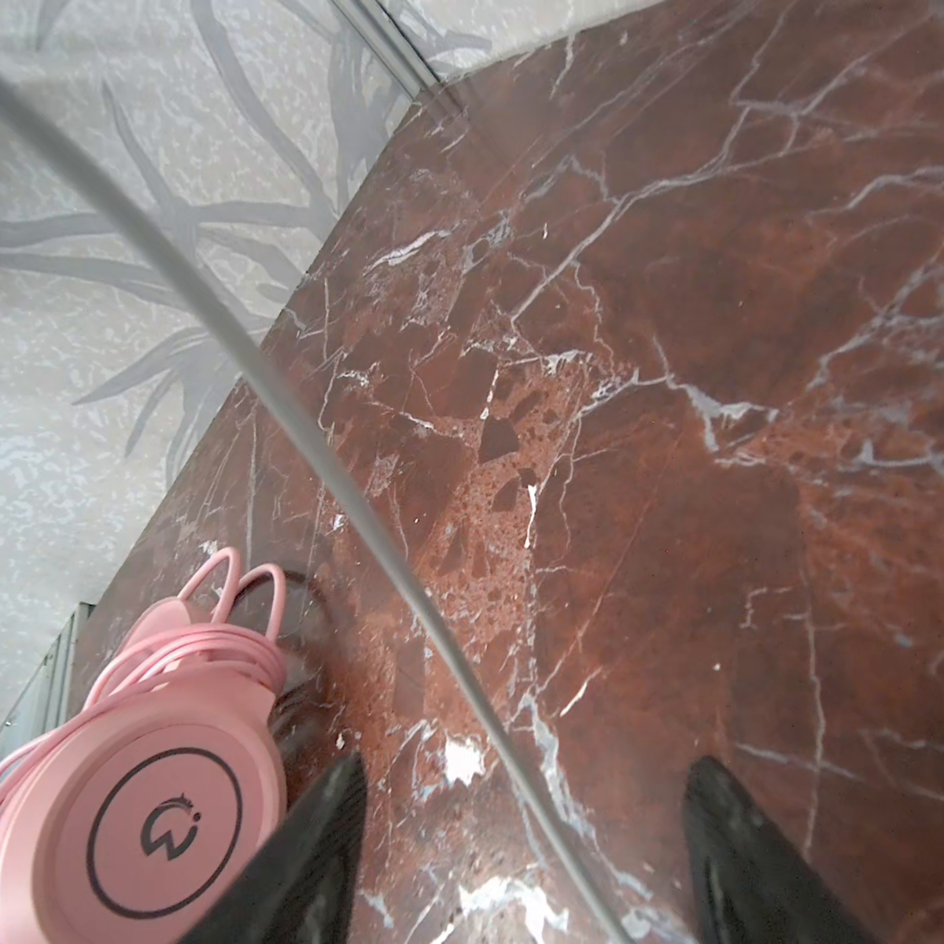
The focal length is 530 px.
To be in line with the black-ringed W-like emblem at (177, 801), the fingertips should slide 132 mm to the left.
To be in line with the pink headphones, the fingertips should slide 143 mm to the left.
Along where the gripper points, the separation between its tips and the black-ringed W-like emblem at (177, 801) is 73 mm.
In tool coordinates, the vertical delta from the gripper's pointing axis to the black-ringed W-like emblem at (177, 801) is 114 mm down.
